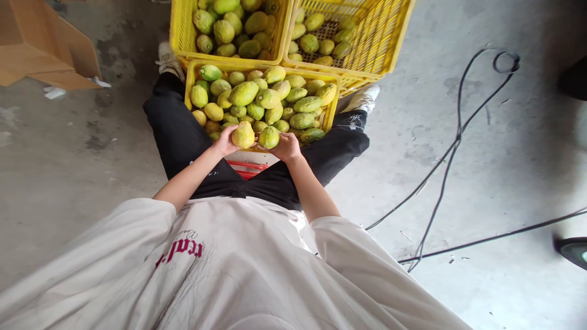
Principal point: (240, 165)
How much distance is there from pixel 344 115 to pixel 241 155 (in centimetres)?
49.7

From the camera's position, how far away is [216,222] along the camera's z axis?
240 mm

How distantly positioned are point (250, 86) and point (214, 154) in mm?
257

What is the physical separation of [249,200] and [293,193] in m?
0.137

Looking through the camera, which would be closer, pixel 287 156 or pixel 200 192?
pixel 200 192

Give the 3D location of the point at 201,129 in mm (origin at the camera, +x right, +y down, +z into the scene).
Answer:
(-121, -147, 443)

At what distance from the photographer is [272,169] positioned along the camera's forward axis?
42.2 centimetres

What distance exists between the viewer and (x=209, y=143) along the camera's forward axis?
44.4cm

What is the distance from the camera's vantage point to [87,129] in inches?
29.02

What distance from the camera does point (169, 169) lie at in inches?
15.41

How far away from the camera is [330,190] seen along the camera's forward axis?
31.07 inches

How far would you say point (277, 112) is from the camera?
45.5 centimetres

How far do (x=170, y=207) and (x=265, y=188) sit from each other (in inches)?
8.09

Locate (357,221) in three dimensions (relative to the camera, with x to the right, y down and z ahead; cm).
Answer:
(68.4, 43.1, 83.4)

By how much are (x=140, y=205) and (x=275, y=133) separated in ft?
1.205

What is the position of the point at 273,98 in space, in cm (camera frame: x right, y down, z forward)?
(9.3, -24.6, 39.6)

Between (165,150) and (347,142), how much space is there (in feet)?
1.642

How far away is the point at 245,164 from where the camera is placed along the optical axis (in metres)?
0.657

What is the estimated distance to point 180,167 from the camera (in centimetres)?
38.4

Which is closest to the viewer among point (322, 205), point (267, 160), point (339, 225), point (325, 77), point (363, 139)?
point (339, 225)

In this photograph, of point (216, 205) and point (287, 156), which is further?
point (287, 156)

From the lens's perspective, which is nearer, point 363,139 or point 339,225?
point 339,225

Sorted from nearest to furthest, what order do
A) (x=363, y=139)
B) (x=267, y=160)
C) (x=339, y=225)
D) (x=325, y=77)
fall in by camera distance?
(x=339, y=225) → (x=363, y=139) → (x=325, y=77) → (x=267, y=160)
